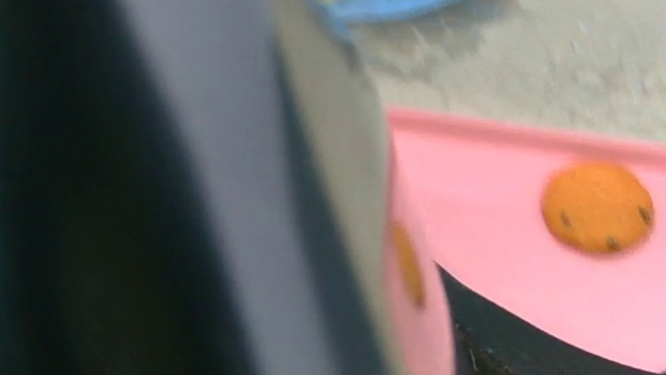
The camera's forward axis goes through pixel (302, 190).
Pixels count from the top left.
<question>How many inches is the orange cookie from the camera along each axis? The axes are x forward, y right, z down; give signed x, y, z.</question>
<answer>(9.8, 4.9, 0.3)</answer>
